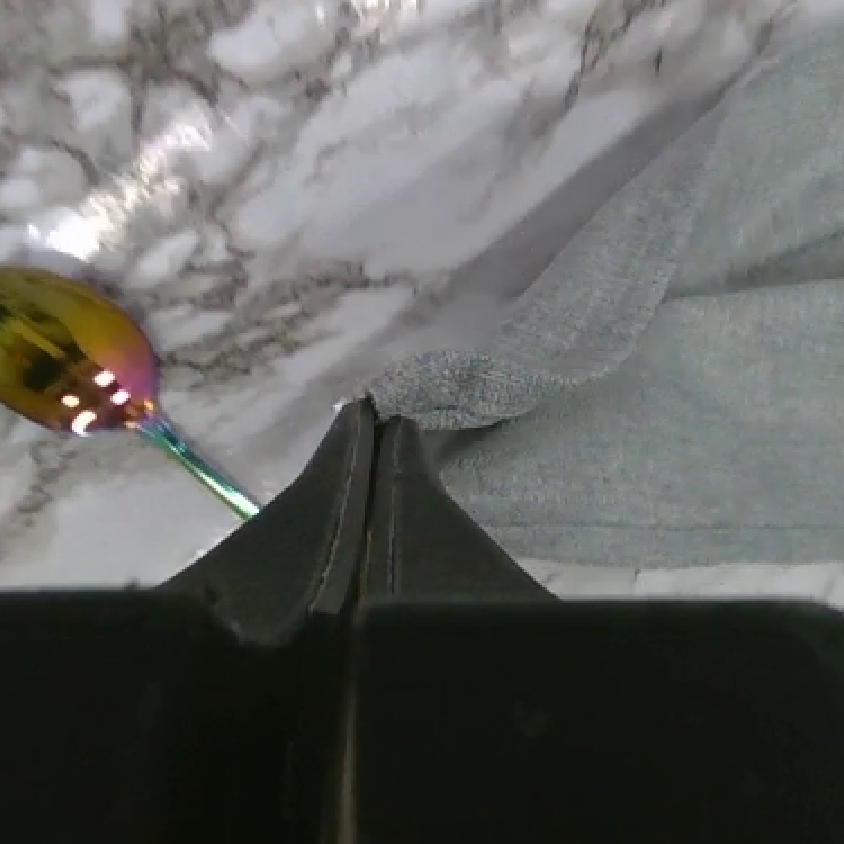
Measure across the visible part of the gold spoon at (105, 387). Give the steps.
Actual span ≈ 3.6 cm
Endpoints: (60, 433), (151, 342)
Span in pixels = sqrt((151 - 60)^2 + (433 - 342)^2) = 129 px
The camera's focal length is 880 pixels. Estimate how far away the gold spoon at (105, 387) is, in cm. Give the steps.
Depth = focal length * actual span / span in pixels = 880 * 3.6 / 129 = 24.6 cm
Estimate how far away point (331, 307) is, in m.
0.280
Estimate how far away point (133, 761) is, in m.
0.034
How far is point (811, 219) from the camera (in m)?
0.276
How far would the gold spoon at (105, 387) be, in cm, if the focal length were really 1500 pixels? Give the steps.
Depth = focal length * actual span / span in pixels = 1500 * 3.6 / 129 = 41.9 cm
